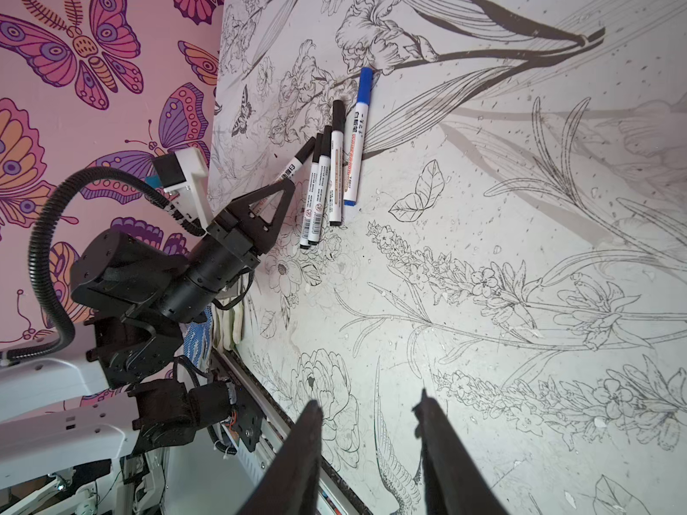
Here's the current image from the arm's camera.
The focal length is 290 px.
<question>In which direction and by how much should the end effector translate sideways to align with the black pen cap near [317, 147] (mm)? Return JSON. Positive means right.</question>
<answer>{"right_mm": -59}</answer>
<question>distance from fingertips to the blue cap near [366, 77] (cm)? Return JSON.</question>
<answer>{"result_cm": 30.7}</answer>
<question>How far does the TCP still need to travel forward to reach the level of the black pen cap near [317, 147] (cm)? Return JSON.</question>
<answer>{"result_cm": 31.6}</answer>
